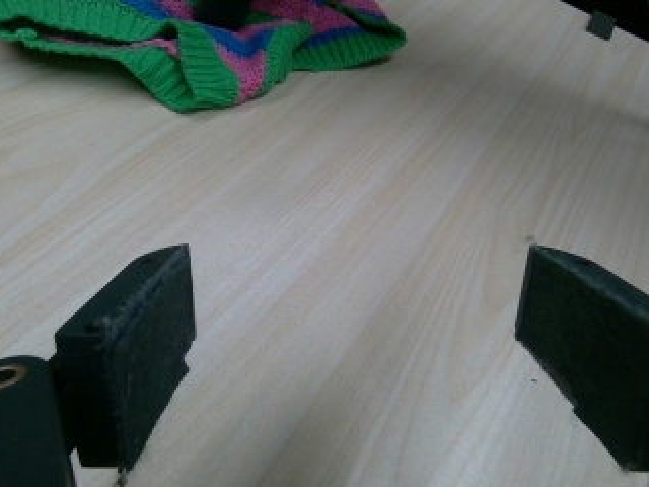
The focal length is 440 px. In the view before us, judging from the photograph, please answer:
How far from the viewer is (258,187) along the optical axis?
0.620ft

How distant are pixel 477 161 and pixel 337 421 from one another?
0.156 meters

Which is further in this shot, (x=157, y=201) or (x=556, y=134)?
(x=556, y=134)

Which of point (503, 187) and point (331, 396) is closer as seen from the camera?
point (331, 396)

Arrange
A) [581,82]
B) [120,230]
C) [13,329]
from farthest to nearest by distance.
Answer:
[581,82] → [120,230] → [13,329]

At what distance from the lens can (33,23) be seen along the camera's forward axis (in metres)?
0.200

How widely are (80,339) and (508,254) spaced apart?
0.586 ft

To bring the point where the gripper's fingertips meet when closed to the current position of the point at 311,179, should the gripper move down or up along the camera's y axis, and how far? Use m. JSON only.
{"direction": "up", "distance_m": 0.036}

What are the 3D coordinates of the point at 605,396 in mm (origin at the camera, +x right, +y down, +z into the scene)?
(46, 25, 72)

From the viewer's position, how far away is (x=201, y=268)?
0.160 metres

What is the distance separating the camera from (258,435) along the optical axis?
131 millimetres

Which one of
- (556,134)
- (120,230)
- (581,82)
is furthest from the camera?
(581,82)

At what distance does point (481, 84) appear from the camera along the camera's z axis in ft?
0.914

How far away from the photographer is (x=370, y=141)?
0.731 ft

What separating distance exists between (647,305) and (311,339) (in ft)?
0.339

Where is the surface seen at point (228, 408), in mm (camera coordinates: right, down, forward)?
(-30, 51, 134)

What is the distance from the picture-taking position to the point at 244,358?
0.144 m

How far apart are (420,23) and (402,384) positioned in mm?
262

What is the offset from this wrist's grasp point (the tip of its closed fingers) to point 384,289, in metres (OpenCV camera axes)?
(0.015, 0.010, 0.058)

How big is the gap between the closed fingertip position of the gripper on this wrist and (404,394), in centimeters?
5.9

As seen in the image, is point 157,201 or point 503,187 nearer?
point 157,201

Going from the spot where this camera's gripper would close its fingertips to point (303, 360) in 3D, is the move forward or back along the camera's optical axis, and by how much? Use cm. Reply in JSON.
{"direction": "forward", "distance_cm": 3.4}

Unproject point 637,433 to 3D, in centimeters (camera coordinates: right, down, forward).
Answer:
(4.7, 2.8, 6.6)

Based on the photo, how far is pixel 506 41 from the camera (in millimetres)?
322

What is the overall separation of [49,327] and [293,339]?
3.05 inches

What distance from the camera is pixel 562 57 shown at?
326 mm

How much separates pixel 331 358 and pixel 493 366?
6.1 cm
